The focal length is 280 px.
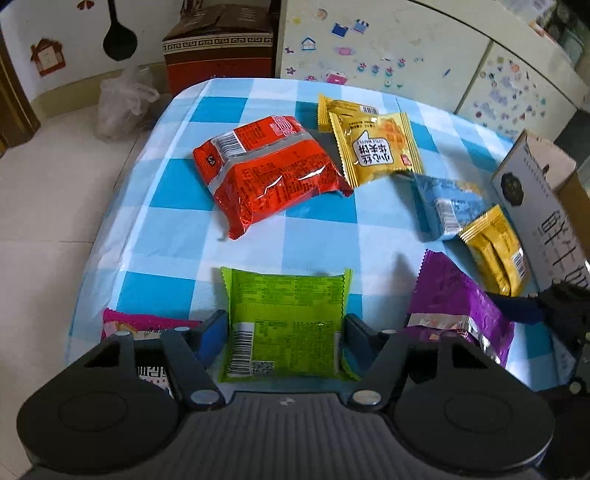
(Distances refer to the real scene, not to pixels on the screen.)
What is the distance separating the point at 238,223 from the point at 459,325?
5.95 inches

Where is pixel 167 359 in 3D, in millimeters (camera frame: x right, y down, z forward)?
(-37, 33, 76)

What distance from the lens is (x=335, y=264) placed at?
0.612 ft

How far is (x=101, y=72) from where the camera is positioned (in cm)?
62.1

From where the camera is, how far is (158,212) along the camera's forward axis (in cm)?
19.7

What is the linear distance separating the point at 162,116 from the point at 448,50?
0.365 meters

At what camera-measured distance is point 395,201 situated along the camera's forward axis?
0.218 meters

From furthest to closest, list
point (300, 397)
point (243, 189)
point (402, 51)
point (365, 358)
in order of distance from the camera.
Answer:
point (402, 51)
point (243, 189)
point (365, 358)
point (300, 397)

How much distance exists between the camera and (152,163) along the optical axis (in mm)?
222

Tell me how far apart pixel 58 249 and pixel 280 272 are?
587mm

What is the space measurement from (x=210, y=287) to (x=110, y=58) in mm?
942

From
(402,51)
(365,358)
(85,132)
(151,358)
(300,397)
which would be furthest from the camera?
(85,132)

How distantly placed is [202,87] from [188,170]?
0.515 feet

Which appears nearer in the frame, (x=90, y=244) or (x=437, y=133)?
(x=437, y=133)

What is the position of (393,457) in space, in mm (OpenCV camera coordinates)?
(21, 40, 40)

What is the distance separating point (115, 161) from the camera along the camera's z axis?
58.5cm

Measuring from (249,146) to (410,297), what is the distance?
6.48 inches

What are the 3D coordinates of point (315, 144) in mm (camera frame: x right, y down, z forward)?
(22, -84, 200)

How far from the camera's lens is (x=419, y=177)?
0.216 m

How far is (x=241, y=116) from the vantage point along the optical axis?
0.260 m

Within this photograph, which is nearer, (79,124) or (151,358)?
(151,358)

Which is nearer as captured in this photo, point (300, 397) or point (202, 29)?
point (300, 397)

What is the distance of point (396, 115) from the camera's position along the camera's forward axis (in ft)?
0.743
